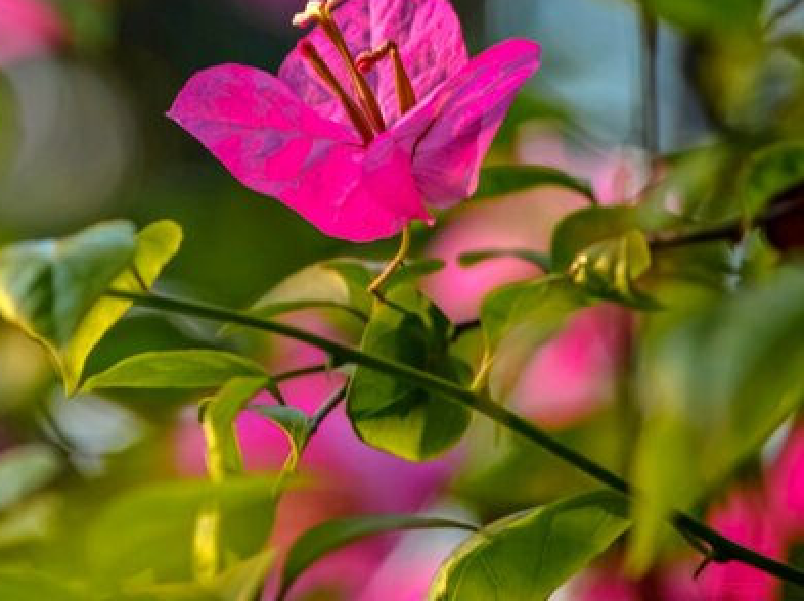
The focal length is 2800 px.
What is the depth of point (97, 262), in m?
0.30
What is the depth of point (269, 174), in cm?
33.1
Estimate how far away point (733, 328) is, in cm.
25.4
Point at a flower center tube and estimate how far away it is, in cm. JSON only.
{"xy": [350, 68], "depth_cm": 33.4}
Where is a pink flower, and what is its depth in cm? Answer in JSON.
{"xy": [361, 113], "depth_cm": 33.9}
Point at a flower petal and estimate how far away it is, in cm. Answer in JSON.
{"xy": [299, 154], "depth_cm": 33.1}
